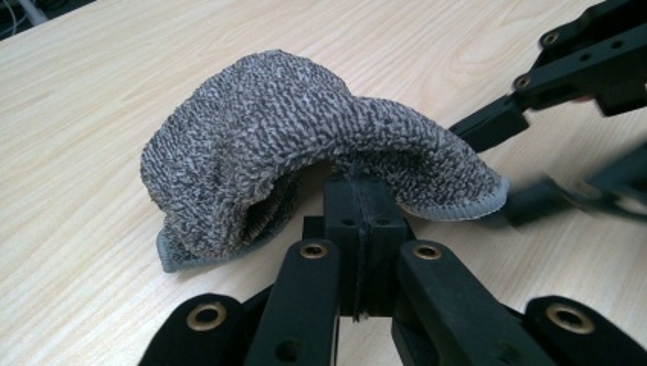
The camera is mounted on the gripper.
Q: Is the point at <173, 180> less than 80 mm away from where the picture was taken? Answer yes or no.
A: no
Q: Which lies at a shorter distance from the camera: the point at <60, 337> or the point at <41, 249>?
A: point at <60, 337>
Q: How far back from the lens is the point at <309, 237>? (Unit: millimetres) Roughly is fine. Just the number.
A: 92
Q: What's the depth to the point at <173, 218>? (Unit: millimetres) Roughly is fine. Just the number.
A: 129
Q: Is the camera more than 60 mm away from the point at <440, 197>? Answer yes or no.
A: yes
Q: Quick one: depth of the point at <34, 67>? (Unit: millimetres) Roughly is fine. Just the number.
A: 288
